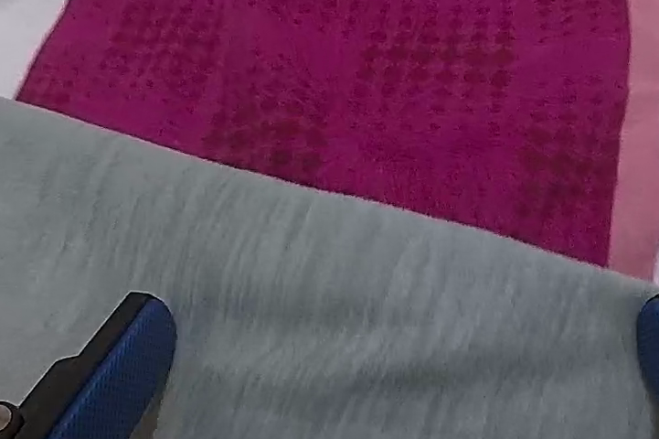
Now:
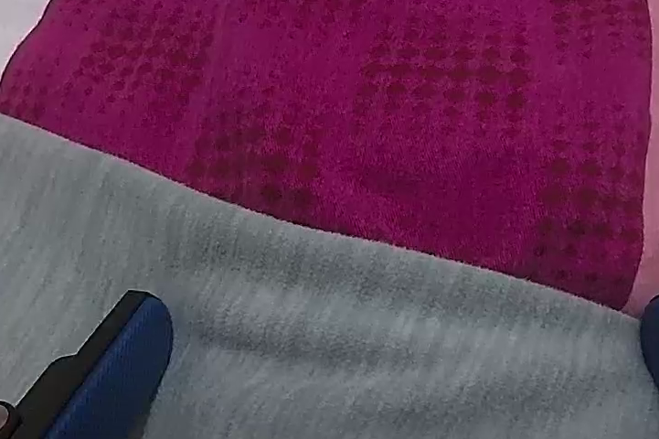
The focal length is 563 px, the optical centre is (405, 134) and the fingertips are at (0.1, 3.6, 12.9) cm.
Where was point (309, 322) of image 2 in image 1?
[313, 286]
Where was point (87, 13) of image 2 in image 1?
[106, 6]
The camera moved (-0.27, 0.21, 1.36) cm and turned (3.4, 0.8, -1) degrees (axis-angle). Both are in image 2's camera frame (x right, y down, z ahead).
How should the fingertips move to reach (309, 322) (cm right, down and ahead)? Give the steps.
Same point in image 1: (313, 286)
Lens distortion: small
Without the rotation = (313, 286) rotated by (-3.4, -0.8, 1) degrees = (300, 321)
Shift in x = 300 - 309 = -9 px, too small to triangulate
Estimated depth: about 8.9 cm
Right of the camera = (x - centre x) * depth / focal length = (309 - 405) * 8.9 / 563 = -1.5 cm
Down from the camera = (y - centre y) * depth / focal length = (322 - 134) * 8.9 / 563 = 3.0 cm
From the fingertips = (right, down, depth) - fingertips = (-1.5, 3.0, 8.9) - (0.1, 3.6, 12.9) = (-1.6, -0.6, -4.0) cm
If I closed now, would that point be between the fingertips? maybe
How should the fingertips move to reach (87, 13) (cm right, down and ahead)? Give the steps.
Same point in image 1: (106, 6)
Lens distortion: too large to triangulate
Estimated depth: about 13.9 cm
Right of the camera: about -9.1 cm
Down from the camera: about -3.5 cm
From the fingertips = (right, down, depth) - fingertips = (-9.1, -3.5, 13.9) - (0.1, 3.6, 12.9) = (-9.2, -7.1, 1.0) cm
If I closed now, would that point be between the fingertips? no
